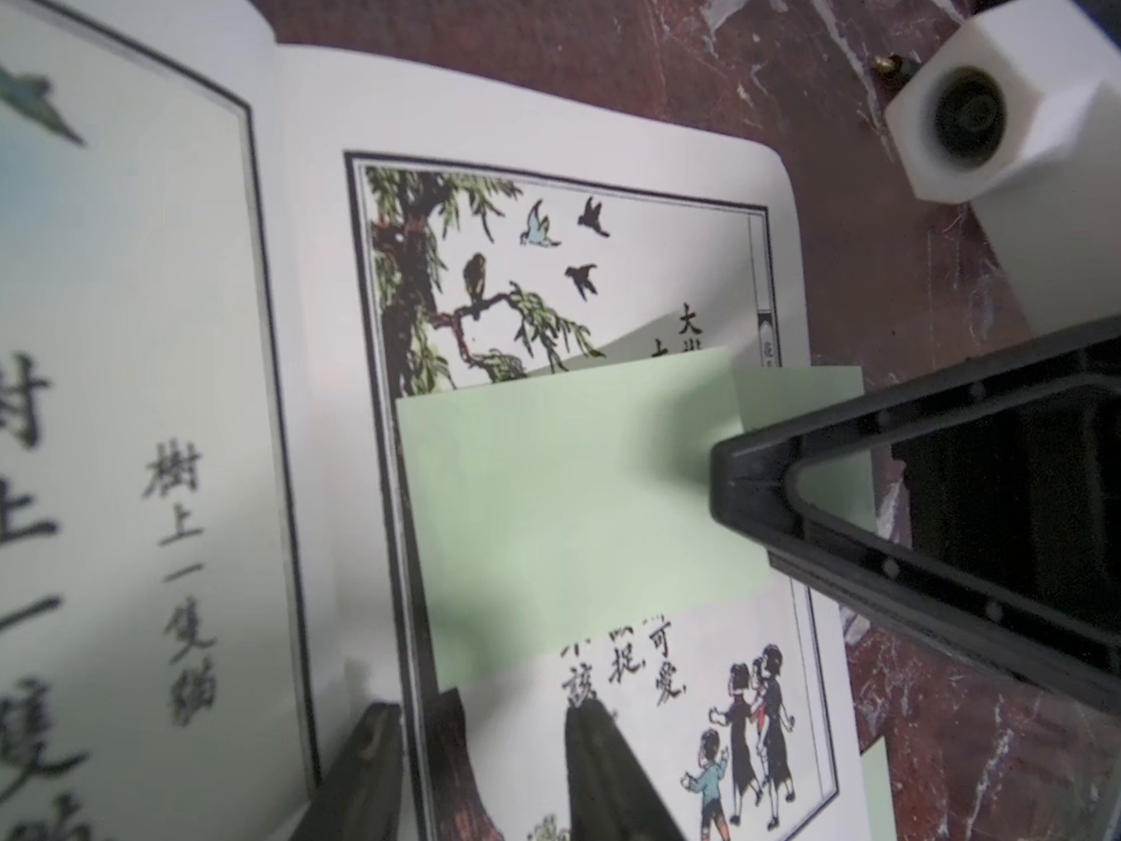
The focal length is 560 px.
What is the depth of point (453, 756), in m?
0.107
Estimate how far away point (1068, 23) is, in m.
0.113
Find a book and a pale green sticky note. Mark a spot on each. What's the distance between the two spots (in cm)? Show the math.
Book: at (99, 254), depth ≈ 8.0 cm
Pale green sticky note: at (558, 472), depth ≈ 12.2 cm
Difference across the image ≈ 8.0 cm
Depth difference = 12.2 − 8.0 = 4.2 cm
Total distance = √(difference across the image² + depth difference²) = √(8.0² + 4.2²) = 9.0 cm
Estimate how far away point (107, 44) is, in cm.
8.3
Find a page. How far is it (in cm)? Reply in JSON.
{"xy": [5, 651], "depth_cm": 7.4}
